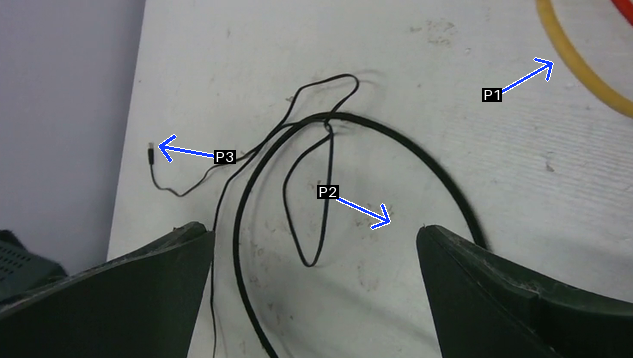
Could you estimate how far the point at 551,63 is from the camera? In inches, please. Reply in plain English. I'd estimate 8.3 inches.
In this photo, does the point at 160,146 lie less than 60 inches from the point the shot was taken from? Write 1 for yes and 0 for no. 1
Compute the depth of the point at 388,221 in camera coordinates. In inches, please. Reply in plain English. Close to 11.2 inches.
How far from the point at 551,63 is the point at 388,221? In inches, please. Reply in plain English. Roughly 5.7 inches in a straight line.
